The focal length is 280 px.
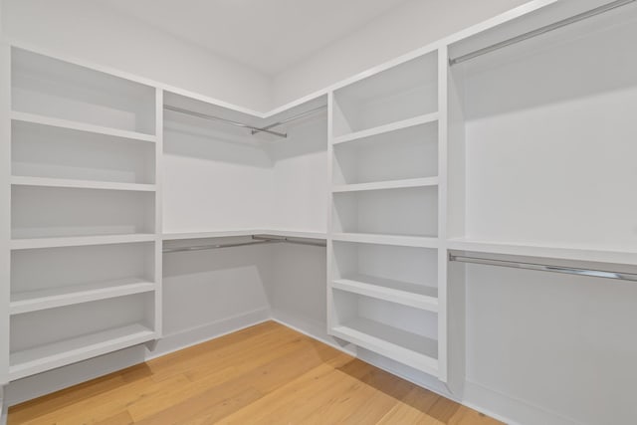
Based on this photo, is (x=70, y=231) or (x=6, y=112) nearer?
(x=6, y=112)

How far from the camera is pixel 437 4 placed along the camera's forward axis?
1.86 metres

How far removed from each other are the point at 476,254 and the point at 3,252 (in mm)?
2521

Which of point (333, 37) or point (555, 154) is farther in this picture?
point (333, 37)

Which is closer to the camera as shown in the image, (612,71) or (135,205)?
(612,71)

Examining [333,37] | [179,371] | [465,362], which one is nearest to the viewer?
[465,362]

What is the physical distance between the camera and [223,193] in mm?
2689

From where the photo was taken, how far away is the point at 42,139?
1.78 metres

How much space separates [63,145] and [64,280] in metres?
0.88

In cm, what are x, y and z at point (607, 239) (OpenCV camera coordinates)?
(131, 12, 129)

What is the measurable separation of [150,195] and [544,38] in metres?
2.52

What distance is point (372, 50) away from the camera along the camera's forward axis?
7.29 ft

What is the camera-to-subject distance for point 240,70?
9.32ft

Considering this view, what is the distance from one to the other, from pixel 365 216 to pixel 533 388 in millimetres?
1374

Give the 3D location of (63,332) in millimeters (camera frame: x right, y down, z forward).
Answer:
(-1668, 787, 1853)

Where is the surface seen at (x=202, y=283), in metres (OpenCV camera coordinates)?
(-1.05, 0.64, 2.56)

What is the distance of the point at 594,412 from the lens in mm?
1329

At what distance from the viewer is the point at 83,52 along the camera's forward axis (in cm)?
195

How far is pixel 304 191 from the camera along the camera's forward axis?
2.74 meters

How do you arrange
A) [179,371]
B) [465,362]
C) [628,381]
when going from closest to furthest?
[628,381] → [465,362] → [179,371]

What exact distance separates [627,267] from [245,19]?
278cm

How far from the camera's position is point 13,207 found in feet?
5.54

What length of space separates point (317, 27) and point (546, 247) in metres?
2.21
